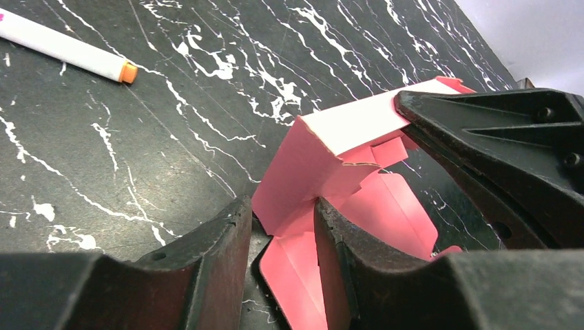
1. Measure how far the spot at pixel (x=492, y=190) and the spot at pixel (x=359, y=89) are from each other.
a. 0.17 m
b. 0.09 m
a
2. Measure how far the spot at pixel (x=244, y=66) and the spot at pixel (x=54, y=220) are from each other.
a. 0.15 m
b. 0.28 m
a
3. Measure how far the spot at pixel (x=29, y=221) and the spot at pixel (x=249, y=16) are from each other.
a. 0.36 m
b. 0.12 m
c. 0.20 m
c
